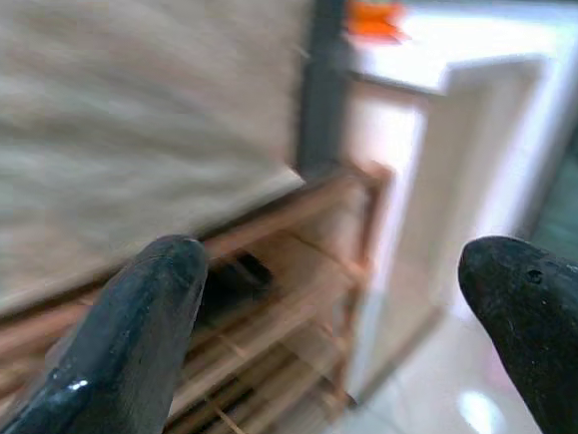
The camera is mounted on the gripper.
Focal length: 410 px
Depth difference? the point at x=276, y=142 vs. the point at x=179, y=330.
Roughly 336 millimeters farther from the camera.
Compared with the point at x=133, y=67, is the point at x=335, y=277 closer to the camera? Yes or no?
No
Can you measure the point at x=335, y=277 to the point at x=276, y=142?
The distance is about 336 millimeters.
